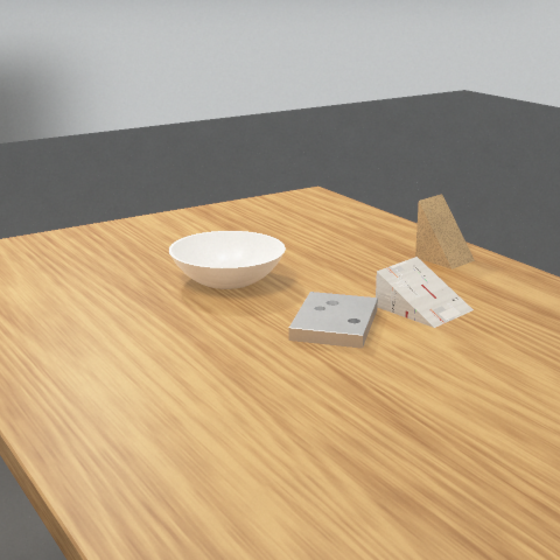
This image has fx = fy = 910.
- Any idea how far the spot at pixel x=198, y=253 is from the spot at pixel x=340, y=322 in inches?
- 10.9 in
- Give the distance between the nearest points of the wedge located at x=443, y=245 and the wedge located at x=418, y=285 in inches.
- 3.9 in
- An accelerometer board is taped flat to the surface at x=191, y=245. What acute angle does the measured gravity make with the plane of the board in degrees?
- 30 deg
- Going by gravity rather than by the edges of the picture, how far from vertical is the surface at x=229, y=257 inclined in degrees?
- 48 deg
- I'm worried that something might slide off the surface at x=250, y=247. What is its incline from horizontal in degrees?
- 54 deg
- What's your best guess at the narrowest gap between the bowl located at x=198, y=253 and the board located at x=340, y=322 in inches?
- 2.5 in
